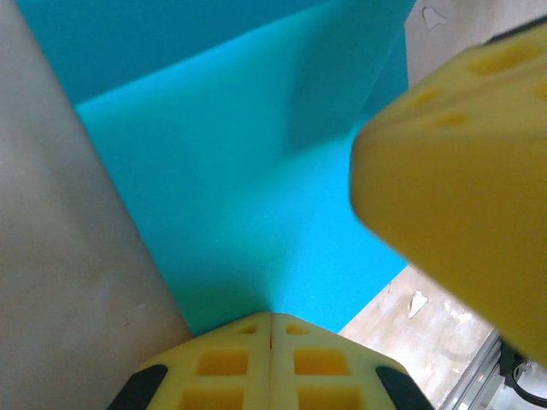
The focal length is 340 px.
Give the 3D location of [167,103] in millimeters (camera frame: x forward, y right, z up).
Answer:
(62, -19, 19)

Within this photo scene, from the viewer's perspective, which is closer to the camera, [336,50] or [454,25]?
[336,50]

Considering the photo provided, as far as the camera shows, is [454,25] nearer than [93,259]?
No

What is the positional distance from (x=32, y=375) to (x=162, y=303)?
0.026 meters

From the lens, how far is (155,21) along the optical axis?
0.058 m

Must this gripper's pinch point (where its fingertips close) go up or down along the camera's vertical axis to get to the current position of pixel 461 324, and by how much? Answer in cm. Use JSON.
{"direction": "down", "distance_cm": 3.4}

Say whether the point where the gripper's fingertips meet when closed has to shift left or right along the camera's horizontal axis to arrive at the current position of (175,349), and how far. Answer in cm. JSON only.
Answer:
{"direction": "left", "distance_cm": 2.0}

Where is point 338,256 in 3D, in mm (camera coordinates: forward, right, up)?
(101, 21, -15)

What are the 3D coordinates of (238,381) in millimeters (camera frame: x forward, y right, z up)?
(60, -5, -31)

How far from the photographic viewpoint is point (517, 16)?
15.3 cm

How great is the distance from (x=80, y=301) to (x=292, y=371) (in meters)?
0.042

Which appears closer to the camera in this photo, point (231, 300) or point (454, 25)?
point (231, 300)

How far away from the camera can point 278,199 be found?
8.3 centimetres

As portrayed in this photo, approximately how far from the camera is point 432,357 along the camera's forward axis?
179 millimetres

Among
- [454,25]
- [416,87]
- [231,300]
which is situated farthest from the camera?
[454,25]

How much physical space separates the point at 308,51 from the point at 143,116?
0.041 metres

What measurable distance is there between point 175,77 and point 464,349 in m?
0.235

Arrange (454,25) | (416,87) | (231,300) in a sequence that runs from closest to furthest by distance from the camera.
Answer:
(416,87) → (231,300) → (454,25)

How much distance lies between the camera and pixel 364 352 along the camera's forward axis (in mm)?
70

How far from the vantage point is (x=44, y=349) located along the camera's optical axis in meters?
0.061

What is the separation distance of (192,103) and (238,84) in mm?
11

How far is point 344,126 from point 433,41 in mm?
58

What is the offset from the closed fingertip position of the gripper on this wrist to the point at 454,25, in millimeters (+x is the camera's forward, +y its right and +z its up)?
(28, 68, 101)

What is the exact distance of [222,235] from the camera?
0.076 meters

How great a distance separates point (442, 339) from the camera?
7.19 inches

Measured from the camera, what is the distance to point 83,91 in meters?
0.055

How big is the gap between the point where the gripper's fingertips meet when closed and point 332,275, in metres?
0.024
